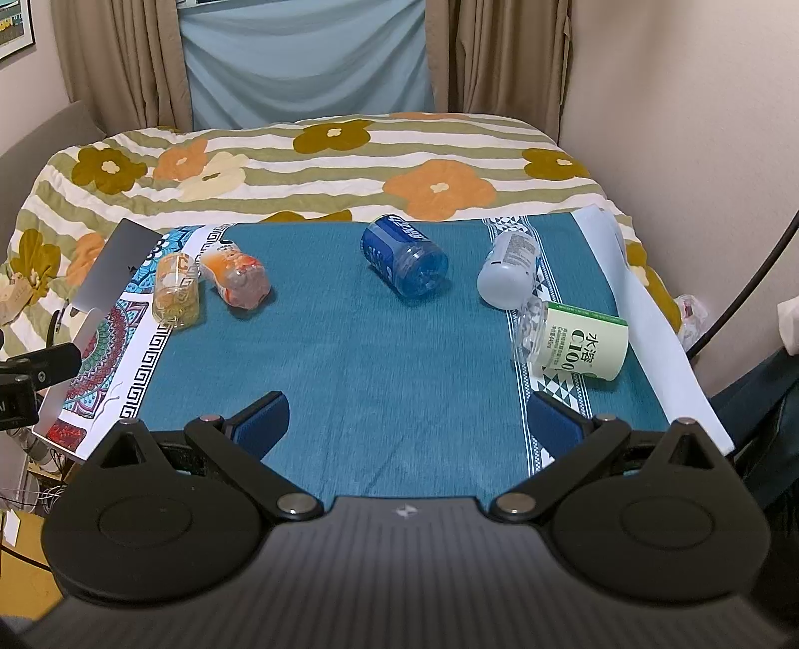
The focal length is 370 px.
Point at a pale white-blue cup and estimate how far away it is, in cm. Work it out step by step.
Position in the image: (510, 270)
Edge pixels: (486, 259), (534, 280)
Span in pixels = √((534 - 486)² + (280 - 259)²) = 52 px
True span ≈ 5.6 cm
Depth = focal length × true span / span in pixels = 370 × 5.6 / 52 = 39.8 cm
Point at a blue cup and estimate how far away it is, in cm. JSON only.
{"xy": [403, 263], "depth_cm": 38.2}
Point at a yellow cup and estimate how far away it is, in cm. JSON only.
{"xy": [176, 291], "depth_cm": 36.7}
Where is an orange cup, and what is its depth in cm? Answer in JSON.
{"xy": [236, 273], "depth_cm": 37.3}
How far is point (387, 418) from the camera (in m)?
0.324
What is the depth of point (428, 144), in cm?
108.4
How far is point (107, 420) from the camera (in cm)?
30.3
